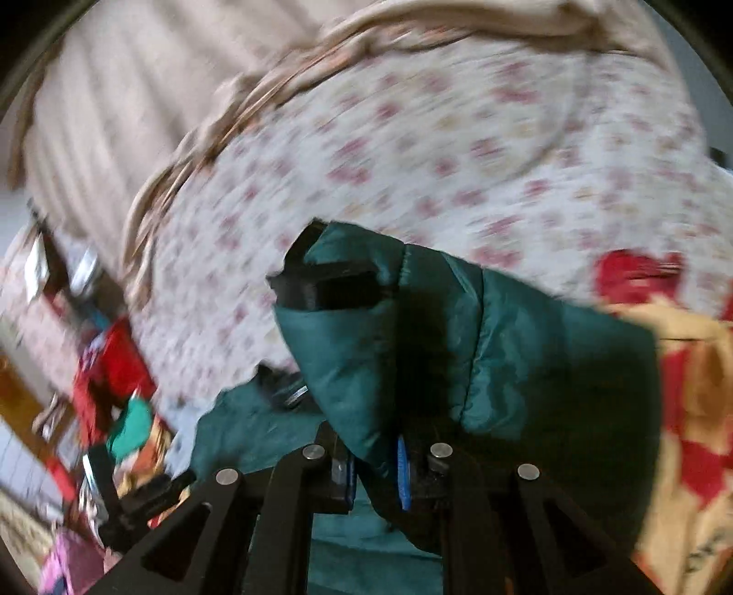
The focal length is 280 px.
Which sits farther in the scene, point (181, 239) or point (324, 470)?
point (181, 239)

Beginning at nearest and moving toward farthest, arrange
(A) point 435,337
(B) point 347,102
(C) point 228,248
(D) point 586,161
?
(A) point 435,337 → (D) point 586,161 → (B) point 347,102 → (C) point 228,248

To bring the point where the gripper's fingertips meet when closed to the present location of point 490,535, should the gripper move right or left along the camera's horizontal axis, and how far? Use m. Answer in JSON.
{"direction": "right", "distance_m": 0.024}

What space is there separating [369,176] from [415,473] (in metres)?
0.364

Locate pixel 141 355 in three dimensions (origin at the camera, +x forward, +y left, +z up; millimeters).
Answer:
(745, 794, -110)

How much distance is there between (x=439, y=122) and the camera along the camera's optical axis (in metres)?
0.287

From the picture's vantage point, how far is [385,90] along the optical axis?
283 millimetres

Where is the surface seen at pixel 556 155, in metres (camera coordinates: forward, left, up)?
(0.263, -0.247, 0.224)

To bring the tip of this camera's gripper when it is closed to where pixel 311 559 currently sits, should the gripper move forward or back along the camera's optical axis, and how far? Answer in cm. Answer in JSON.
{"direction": "forward", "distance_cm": 7.3}

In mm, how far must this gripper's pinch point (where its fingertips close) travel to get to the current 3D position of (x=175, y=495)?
279

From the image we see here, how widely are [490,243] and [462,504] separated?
1.064 feet

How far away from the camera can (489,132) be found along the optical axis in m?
0.276

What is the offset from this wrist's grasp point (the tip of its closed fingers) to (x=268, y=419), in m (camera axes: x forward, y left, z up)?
(0.219, 0.137, -0.092)

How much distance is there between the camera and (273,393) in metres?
0.385

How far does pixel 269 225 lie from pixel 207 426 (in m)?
0.357

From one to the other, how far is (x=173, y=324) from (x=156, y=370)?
0.221 meters

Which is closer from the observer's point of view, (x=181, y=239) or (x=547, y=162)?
(x=547, y=162)

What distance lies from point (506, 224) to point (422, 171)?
127 millimetres

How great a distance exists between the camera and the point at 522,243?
0.965ft

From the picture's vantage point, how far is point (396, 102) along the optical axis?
0.287m

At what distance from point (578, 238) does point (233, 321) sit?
563 mm

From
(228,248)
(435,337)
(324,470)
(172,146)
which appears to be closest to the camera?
(324,470)

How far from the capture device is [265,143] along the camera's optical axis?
1.204ft

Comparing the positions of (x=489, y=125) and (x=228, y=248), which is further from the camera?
(x=228, y=248)

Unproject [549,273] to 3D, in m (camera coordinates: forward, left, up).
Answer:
(0.277, -0.208, 0.058)

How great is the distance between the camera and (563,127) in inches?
9.41

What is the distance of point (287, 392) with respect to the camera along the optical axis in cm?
37.8
